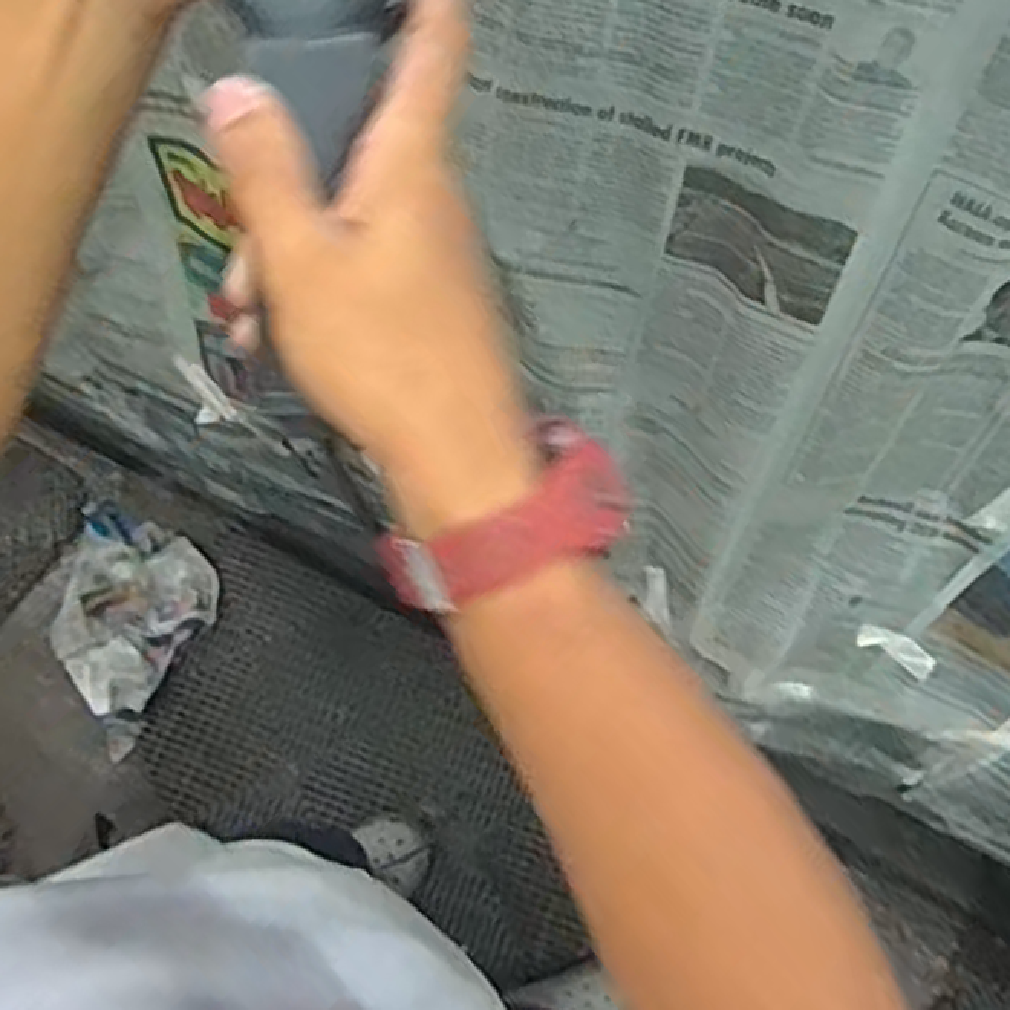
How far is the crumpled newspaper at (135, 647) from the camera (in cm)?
160.3
